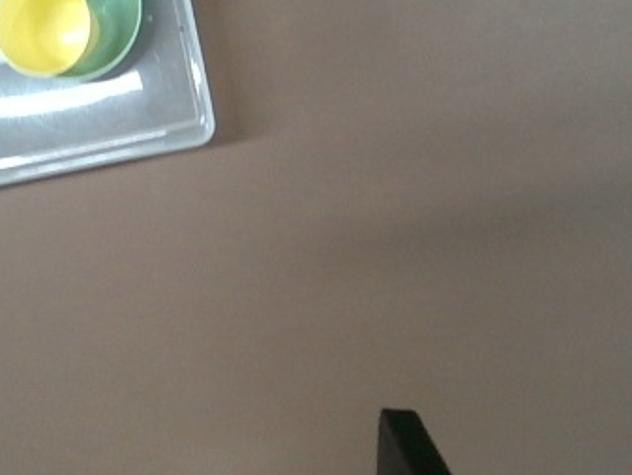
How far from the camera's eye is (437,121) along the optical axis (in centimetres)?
64.9

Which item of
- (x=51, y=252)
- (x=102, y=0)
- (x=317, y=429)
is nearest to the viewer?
(x=102, y=0)

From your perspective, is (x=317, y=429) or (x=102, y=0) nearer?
(x=102, y=0)

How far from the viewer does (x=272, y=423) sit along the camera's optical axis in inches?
26.90

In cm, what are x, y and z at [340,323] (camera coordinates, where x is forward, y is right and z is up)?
(67.2, 2.0, -7.6)

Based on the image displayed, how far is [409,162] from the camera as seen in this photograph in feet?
2.140

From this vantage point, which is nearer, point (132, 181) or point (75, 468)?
point (132, 181)

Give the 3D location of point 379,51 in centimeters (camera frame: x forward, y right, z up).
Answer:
(63.3, 5.4, 16.1)

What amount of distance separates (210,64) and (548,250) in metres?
0.340

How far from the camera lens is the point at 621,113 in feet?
2.183

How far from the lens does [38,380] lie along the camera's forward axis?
65.3 cm

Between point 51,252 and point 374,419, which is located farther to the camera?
point 374,419

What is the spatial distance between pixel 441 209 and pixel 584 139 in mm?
137

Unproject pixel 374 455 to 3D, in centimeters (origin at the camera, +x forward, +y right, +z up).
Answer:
(69.9, 5.1, -19.8)

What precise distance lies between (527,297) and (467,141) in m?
0.150

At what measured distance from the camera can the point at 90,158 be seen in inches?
23.34

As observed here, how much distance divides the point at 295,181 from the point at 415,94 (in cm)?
12.8

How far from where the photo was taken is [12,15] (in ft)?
1.673

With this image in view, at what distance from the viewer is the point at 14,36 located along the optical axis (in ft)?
1.683

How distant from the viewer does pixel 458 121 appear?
65.1 centimetres

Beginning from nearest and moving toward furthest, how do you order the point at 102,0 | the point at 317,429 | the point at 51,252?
the point at 102,0
the point at 51,252
the point at 317,429

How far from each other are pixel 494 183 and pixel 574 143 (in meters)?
0.077

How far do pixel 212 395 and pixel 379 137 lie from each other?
0.277m
